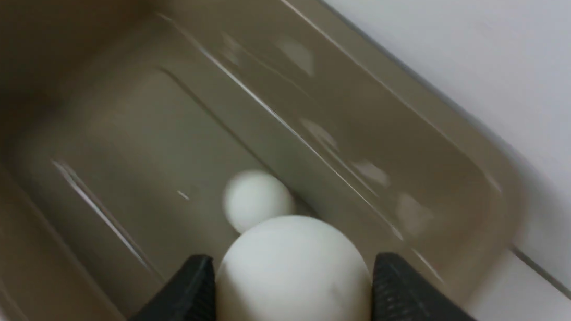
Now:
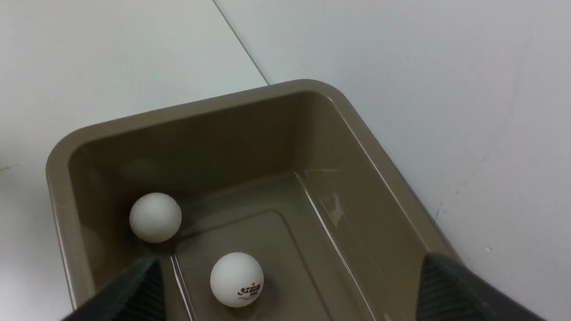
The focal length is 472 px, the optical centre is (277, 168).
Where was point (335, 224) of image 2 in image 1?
[233, 61]
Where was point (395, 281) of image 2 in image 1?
[311, 94]
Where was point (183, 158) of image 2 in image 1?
[11, 42]
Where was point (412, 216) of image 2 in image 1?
[297, 4]
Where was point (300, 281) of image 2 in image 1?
[215, 137]
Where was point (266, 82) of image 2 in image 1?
out of view
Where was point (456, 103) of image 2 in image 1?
out of view
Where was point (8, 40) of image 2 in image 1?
out of view
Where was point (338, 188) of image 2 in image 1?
[216, 13]
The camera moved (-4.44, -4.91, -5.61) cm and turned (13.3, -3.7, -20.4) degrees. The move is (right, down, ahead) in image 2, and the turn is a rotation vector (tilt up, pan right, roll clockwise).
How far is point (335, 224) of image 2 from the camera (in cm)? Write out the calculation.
In image 1: (233, 61)
Lens distortion: small
Without the rotation = (233, 61) rotated by (-13.3, 3.7, 20.4) degrees = (284, 167)
Parallax in y = 167 − 224 = -57 px
Pixels from centre = 167 − 168 = -1 px
Depth = (focal length × move down − pixels from centre × move ahead) / parallax = (472 × (-4.91) − (-1) × (-5.61)) / (-57) = (-2317.52 − 5.61) / (-57) = -2323.13 / (-57) = 40.8 cm
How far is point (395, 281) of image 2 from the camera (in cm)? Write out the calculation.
In image 1: (311, 94)
Lens distortion: small
Without the rotation = (311, 94) rotated by (-13.3, 3.7, 20.4) degrees = (345, 224)
Parallax in y = 224 − 281 = -57 px
Pixels from centre = 224 − 168 = 56 px
Depth = (focal length × move down − pixels from centre × move ahead) / parallax = (472 × (-4.91) − 56 × (-5.61)) / (-57) = (-2317.52 − (-314.16)) / (-57) = -2003.36 / (-57) = 35.1 cm
